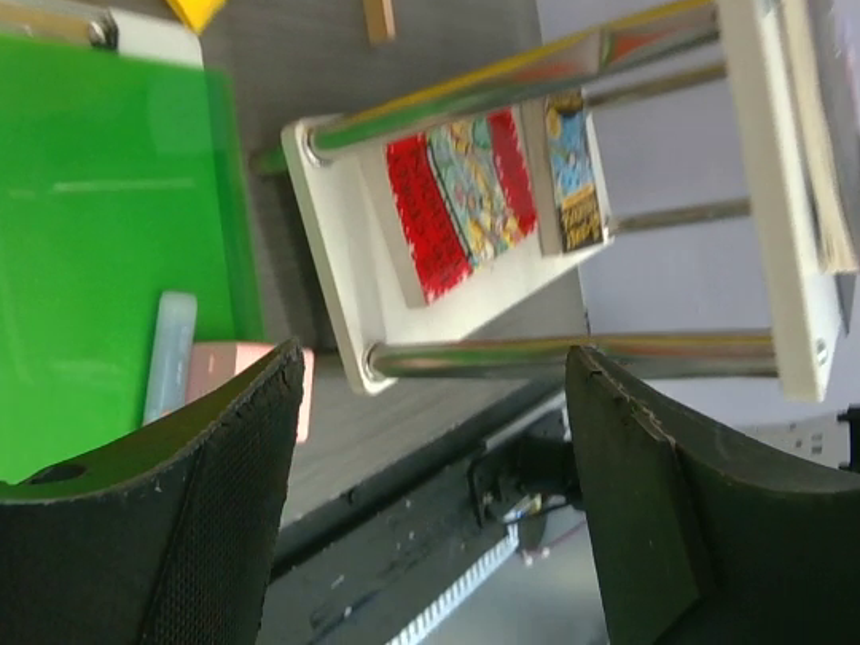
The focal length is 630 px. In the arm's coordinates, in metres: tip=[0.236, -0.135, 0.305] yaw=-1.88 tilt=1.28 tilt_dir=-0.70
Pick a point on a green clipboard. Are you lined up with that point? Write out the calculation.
Green clipboard: pixel (93, 174)
Where the gripper would land, going straight down: (9, 373)
Offset right in the picture ≈ 0.028 m
Offset up in the picture ≈ 0.118 m
Picture right, in the arm's axes = (cos(yaw), sin(yaw)) = (cos(-1.88), sin(-1.88)) = (-0.304, -0.953)
Picture up, in the arm's axes = (-sin(yaw), cos(yaw)) = (0.953, -0.304)
Move = offset right × picture right + offset up × picture up = 0.028 × (-0.304, -0.953) + 0.118 × (0.953, -0.304) = (0.104, -0.063) m
Goal = tip + move = (0.236, -0.135) + (0.104, -0.063) = (0.340, -0.198) m
Length of the move = √(0.104² + (-0.063)²) = 0.122 m
Lined up (within 0.02 m)? 0.122 ≥ 0.02, so no
